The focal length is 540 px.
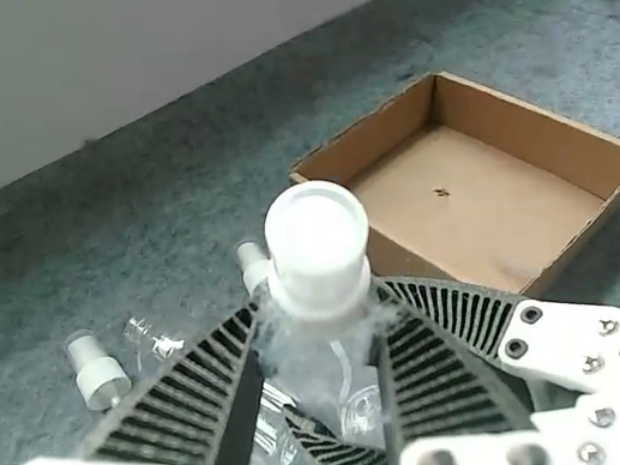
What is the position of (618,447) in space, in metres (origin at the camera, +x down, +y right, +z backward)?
(0.043, 0.061, -0.108)

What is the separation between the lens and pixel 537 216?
0.350 metres

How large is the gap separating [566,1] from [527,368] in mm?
538

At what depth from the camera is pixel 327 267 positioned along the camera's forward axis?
10.0 centimetres

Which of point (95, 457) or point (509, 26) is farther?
point (509, 26)

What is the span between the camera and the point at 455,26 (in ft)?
1.755

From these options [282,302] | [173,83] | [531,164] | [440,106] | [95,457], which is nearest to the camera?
[95,457]

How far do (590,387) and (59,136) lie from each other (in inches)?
16.70

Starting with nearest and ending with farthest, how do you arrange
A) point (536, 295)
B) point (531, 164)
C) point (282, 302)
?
point (282, 302)
point (536, 295)
point (531, 164)

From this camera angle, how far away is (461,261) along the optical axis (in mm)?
332

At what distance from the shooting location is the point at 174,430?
0.290 feet

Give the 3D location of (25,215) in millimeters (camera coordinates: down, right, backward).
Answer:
(-13, -209, -400)

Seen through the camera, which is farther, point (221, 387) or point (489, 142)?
point (489, 142)

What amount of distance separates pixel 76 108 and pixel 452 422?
427 millimetres

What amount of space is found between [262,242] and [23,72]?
218mm

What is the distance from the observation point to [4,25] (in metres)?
0.371

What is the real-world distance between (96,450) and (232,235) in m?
0.287

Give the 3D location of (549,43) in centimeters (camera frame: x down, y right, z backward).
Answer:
(-17.4, 22.1, -49.7)

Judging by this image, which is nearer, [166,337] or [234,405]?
[234,405]

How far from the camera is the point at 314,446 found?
14.9cm

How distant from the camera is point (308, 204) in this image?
10.0 centimetres

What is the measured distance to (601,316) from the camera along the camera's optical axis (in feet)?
0.432

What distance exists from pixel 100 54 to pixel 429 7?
1.111ft
